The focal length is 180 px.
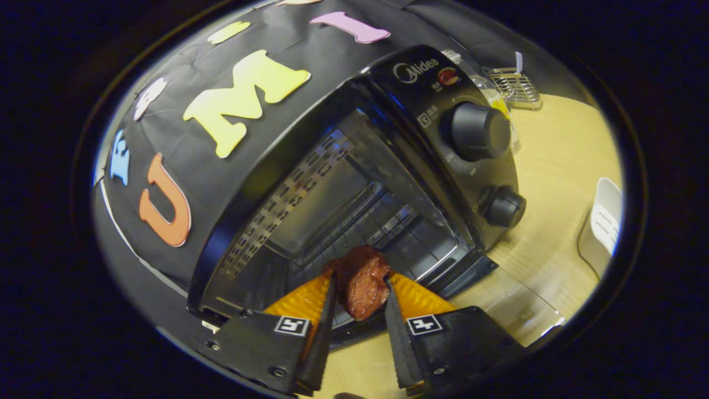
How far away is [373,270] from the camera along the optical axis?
4.50 inches

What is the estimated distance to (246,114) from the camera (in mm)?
354

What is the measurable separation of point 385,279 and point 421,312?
44 mm

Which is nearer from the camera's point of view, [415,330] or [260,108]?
[415,330]

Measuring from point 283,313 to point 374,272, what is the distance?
6.7cm

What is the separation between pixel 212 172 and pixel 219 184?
41mm

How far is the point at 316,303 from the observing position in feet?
0.27

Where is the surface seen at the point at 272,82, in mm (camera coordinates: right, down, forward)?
(-231, -383, 339)

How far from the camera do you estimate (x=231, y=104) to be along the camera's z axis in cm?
32.9

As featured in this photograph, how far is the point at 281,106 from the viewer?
1.217 ft

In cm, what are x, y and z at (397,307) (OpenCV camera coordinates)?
(2.2, 6.3, 7.8)

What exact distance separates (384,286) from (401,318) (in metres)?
0.04

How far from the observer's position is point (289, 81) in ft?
1.15

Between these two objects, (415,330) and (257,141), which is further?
(257,141)

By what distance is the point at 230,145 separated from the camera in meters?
0.36

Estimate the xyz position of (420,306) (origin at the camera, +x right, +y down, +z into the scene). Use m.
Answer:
(0.034, 0.062, 0.075)

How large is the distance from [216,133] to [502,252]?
2.086 ft

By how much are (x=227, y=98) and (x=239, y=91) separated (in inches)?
1.70

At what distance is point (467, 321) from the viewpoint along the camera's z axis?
0.05m

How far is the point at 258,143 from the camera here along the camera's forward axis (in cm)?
38.5
